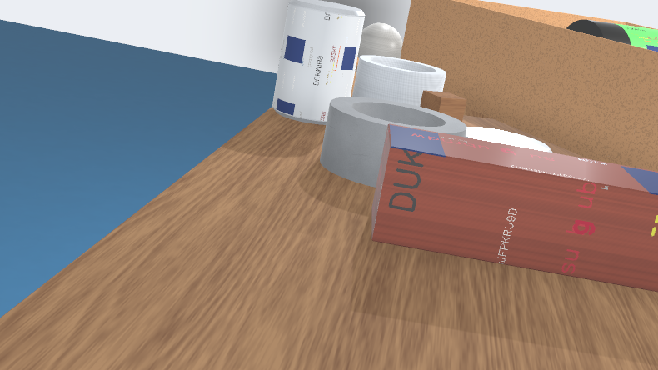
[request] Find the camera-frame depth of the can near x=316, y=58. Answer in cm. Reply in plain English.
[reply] The distance between the camera and the can near x=316, y=58 comes out to 82.7 cm.
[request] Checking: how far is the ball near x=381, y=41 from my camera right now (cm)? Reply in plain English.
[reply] From the viewpoint of this photo, the ball near x=381, y=41 is 122.8 cm away.
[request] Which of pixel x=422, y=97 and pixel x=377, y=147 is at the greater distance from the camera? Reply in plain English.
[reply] Measured from the camera, the farther of pixel x=422, y=97 and pixel x=377, y=147 is pixel x=422, y=97.
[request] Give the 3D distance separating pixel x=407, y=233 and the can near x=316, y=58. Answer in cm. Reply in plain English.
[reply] Going straight from pixel x=407, y=233 to the can near x=316, y=58 covers 32.5 cm.
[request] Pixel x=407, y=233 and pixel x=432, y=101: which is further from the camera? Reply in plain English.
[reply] Comparing pixel x=432, y=101 and pixel x=407, y=233, the more distant object is pixel x=432, y=101.
